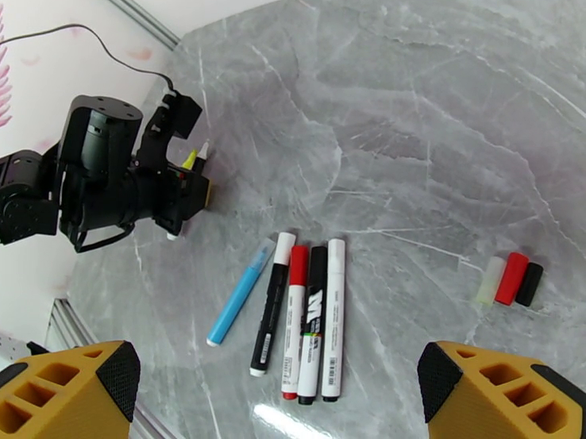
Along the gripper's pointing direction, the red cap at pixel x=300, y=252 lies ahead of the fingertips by 19.9 cm.
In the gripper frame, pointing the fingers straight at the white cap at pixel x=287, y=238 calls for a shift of 0.8 cm right and 10.1 cm down.
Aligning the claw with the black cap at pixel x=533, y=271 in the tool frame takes 18.7 cm right and 4.7 cm down.
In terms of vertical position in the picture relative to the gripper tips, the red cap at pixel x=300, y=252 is further up.
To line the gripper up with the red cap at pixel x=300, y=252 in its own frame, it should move 2.0 cm right and 10.3 cm down.
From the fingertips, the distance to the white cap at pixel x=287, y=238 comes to 24.1 cm.
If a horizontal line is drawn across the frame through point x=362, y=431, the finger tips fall above it.
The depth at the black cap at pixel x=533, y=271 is 18.4 cm.
